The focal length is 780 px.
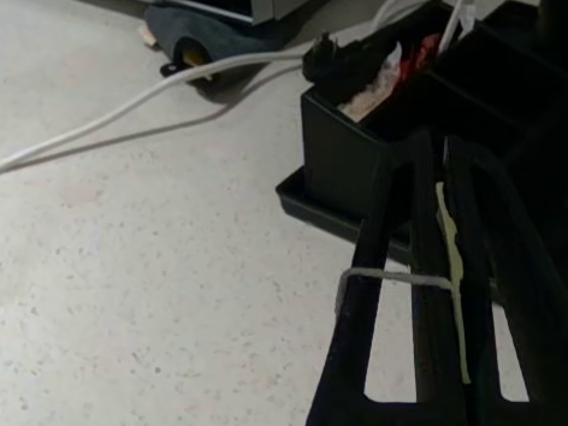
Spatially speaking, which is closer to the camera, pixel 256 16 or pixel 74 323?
pixel 74 323

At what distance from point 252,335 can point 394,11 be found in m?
0.40

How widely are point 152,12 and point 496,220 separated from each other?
0.64 meters

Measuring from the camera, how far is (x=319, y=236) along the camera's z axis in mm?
497

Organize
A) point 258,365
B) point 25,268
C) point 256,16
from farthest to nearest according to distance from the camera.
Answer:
point 256,16 > point 25,268 > point 258,365

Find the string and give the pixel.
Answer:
[430, 280]

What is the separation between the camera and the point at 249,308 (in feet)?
1.49

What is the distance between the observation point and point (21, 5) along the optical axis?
800mm

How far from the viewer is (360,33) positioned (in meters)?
0.70

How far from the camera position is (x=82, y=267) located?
0.49 m

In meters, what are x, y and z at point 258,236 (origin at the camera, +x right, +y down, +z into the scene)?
(-0.014, 0.015, 0.502)

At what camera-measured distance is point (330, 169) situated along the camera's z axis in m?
0.47

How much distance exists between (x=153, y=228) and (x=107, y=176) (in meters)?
0.07

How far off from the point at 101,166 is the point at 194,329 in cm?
17.9

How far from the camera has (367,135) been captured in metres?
0.44

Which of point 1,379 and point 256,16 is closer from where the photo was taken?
point 1,379

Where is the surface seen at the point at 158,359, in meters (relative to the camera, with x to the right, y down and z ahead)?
(-0.066, 0.079, 0.431)

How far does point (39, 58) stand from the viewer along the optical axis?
71.0cm
